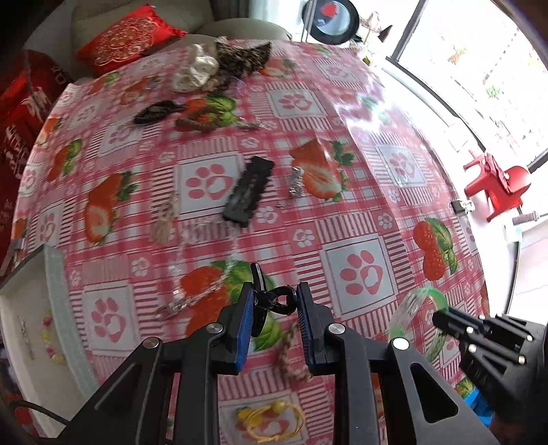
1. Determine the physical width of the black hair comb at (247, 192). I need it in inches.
1.1
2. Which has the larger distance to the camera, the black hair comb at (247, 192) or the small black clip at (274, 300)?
black hair comb
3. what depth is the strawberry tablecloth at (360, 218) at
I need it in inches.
8.2
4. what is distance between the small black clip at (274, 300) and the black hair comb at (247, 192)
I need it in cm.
11.6
